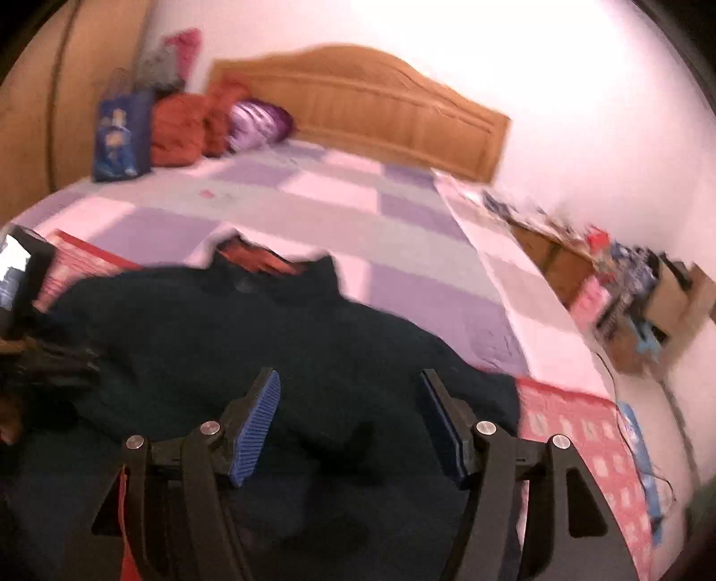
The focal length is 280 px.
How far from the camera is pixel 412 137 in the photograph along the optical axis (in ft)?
4.678

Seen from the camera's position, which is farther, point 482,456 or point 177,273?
point 177,273

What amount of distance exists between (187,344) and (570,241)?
80.96 inches

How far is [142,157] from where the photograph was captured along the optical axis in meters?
0.683

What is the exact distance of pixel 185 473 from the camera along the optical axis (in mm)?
52

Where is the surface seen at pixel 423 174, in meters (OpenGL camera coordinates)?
(0.423, 0.758, -1.464)

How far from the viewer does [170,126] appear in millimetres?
847

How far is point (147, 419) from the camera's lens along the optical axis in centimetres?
18.0

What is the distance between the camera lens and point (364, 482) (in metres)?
0.187

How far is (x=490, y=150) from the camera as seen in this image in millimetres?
1373

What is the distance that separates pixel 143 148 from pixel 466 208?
4.684ft

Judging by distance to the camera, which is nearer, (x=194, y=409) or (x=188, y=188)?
(x=194, y=409)

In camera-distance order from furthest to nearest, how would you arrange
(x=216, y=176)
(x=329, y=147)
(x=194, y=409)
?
(x=329, y=147), (x=216, y=176), (x=194, y=409)

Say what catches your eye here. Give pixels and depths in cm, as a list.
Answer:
- wooden headboard (385, 103): 132.7 cm
- purple pillow (259, 125): 110.7 cm

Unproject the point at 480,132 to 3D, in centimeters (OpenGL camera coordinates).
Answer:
(79.5, 105.4, -132.7)

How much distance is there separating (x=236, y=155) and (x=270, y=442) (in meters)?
1.306

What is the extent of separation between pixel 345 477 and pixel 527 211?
71.87 inches

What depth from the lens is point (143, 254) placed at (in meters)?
0.411
